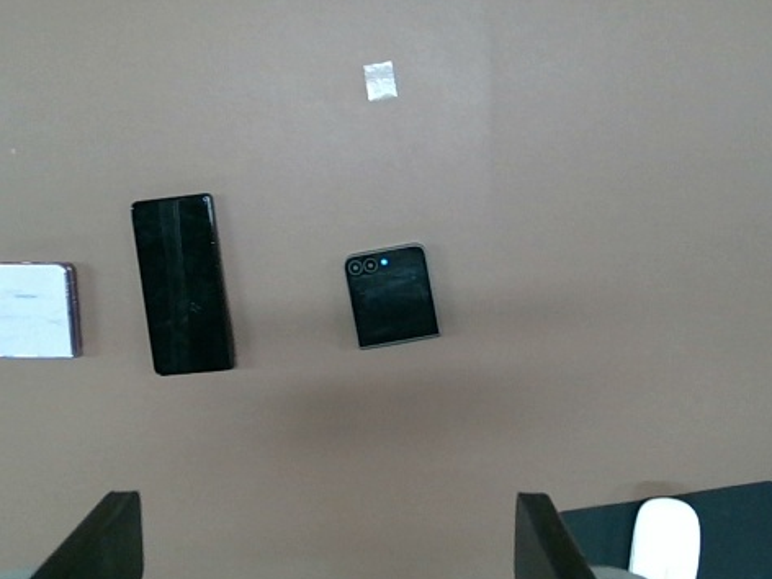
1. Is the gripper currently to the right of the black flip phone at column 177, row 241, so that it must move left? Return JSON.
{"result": true}
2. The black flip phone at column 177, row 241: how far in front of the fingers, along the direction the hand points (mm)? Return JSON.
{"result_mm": 395}
